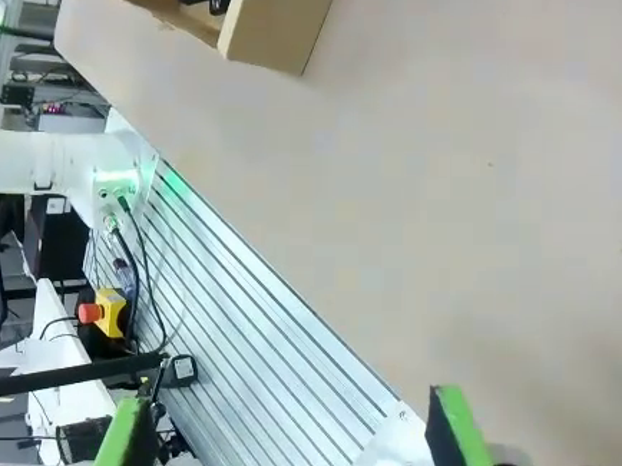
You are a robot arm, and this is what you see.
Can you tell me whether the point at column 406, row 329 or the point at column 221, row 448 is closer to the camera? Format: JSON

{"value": "point at column 406, row 329"}

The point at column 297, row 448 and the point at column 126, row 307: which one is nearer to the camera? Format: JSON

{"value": "point at column 297, row 448"}

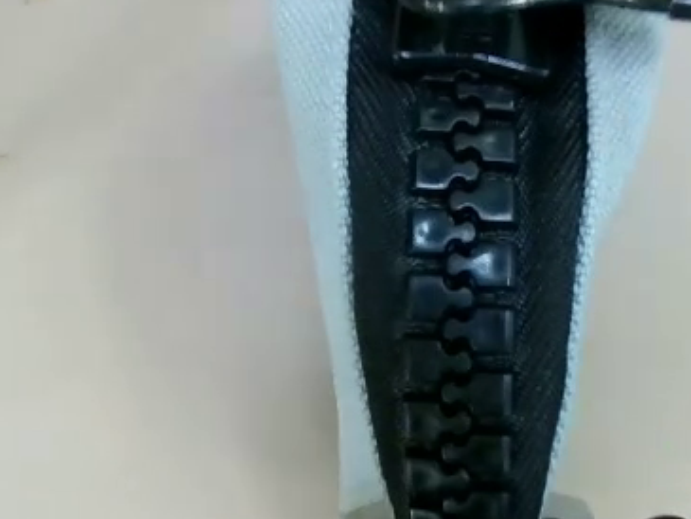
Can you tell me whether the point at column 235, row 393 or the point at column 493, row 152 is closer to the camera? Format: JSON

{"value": "point at column 493, row 152"}

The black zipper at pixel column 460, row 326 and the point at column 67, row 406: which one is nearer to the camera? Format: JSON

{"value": "black zipper at pixel column 460, row 326"}

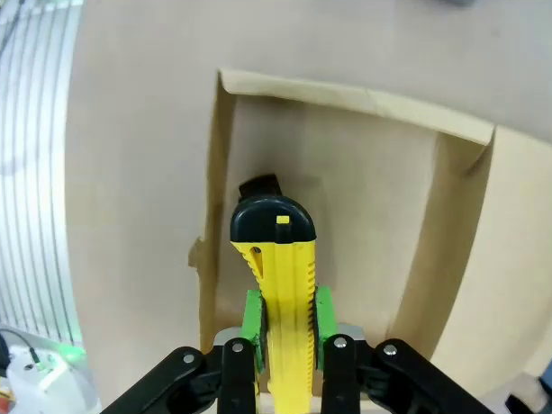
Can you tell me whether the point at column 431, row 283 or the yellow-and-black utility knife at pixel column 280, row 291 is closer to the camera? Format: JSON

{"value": "yellow-and-black utility knife at pixel column 280, row 291"}

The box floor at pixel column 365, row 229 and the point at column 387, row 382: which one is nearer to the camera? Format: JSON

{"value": "point at column 387, row 382"}

